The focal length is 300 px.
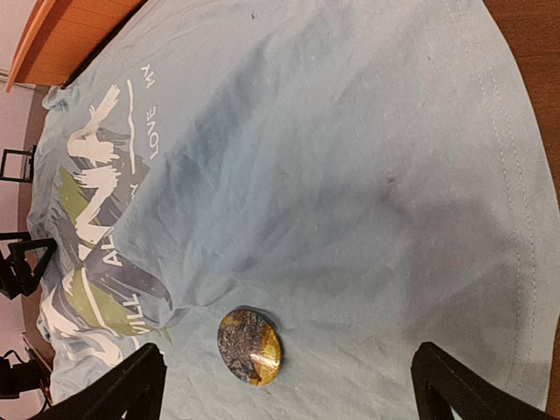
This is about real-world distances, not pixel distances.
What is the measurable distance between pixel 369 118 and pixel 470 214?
59mm

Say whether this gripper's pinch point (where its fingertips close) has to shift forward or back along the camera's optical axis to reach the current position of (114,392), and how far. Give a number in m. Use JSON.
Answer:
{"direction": "back", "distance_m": 0.030}

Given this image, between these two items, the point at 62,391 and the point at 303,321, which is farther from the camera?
the point at 62,391

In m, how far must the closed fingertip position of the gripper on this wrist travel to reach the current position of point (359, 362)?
0.044

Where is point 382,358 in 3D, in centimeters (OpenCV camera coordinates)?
(4.3, 6.5, 11.3)

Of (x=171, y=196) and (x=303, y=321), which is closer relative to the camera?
(x=303, y=321)

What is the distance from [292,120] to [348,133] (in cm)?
3.0

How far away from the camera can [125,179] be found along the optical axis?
0.722ft

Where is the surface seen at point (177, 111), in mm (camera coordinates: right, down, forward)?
(-74, -67, 190)

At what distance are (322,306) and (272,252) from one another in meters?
0.036

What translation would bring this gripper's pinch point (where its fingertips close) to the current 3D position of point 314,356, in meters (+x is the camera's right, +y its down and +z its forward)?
(0.013, 0.016, 0.037)

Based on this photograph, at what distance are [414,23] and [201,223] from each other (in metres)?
0.155

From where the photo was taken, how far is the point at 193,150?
16.6 cm

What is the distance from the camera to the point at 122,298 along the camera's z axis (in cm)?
16.6

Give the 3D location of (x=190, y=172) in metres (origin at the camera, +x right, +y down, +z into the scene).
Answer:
(-0.054, -0.020, 0.165)

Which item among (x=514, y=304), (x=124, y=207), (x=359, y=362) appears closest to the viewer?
(x=514, y=304)

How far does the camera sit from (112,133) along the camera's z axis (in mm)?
239

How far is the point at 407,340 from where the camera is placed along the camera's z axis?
0.356ft

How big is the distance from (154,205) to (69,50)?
31.3 centimetres

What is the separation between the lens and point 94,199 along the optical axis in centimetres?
25.1

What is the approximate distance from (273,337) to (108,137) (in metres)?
0.231

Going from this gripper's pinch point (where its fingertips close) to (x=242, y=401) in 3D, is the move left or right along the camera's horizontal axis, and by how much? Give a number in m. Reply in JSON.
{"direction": "left", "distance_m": 0.026}

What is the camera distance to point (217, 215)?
16.2 cm

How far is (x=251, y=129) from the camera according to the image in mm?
155

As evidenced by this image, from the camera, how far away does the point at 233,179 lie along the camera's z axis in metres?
0.159

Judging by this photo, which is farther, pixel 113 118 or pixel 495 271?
pixel 113 118

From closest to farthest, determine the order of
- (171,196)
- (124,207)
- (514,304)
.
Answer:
(514,304) < (171,196) < (124,207)
